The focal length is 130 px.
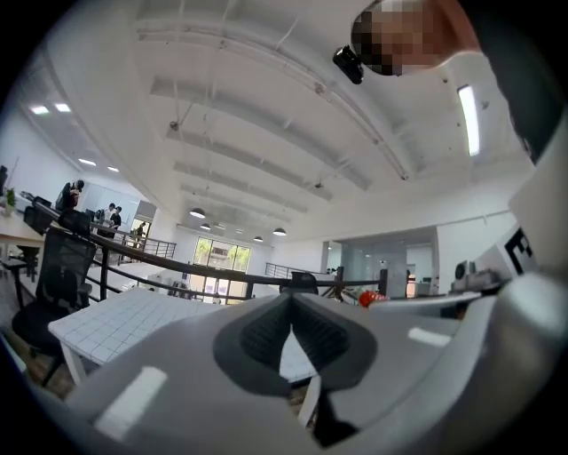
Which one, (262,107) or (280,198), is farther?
(280,198)

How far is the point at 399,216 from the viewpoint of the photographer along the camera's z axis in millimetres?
3099

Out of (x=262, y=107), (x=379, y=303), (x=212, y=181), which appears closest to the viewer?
(x=379, y=303)

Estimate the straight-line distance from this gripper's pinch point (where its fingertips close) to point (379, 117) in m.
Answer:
2.765

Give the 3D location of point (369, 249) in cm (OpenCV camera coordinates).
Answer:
(328.7, 87.5, 478.5)

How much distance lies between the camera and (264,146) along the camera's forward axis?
2948 mm

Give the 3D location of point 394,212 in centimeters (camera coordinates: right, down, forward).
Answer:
(309.1, -41.4, 322.8)

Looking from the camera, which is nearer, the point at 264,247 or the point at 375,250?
the point at 375,250

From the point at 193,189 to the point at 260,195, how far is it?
296.4 centimetres

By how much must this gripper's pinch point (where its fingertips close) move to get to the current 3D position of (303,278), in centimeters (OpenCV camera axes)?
(15.8, 46.8, 119.1)

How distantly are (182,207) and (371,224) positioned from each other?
26.785 feet

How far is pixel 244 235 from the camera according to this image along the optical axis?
267.10 inches

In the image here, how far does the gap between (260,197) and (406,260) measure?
5.795 meters

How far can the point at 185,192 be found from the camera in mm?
4935

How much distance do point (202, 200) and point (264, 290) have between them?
5.197 meters

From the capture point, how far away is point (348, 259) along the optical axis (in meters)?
5.394

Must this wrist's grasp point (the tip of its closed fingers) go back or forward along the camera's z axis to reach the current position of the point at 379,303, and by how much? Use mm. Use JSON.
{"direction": "back", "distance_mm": 24}

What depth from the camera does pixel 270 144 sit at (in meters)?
2.863

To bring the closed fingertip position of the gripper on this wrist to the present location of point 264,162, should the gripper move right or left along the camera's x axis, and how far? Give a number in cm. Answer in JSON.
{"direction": "left", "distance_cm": 62.6}

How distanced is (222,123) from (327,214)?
4.490 metres

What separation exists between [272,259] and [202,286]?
408.7cm

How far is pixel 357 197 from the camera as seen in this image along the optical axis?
4296 millimetres

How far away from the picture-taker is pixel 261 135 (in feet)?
8.625

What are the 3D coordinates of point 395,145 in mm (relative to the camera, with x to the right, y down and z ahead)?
(2038, -1540, 1865)

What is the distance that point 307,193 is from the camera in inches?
186.48

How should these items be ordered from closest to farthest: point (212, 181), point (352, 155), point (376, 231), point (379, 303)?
1. point (379, 303)
2. point (352, 155)
3. point (376, 231)
4. point (212, 181)

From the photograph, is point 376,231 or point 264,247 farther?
point 264,247
